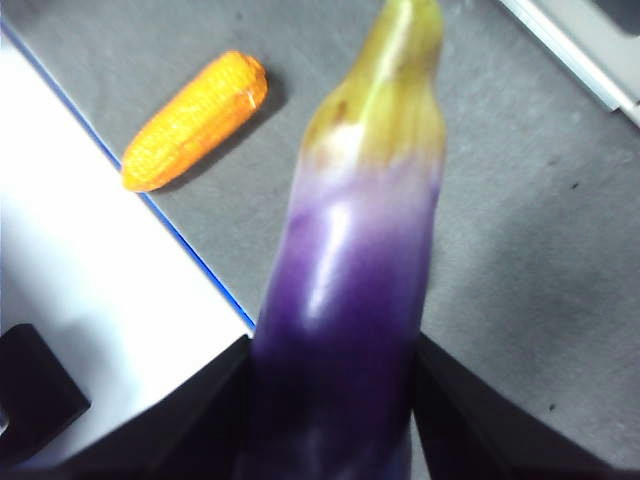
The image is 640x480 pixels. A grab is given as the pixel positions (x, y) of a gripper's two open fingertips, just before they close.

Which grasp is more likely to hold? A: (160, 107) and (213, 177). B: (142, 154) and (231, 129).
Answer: A

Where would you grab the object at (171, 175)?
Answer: [[171, 91], [238, 162]]

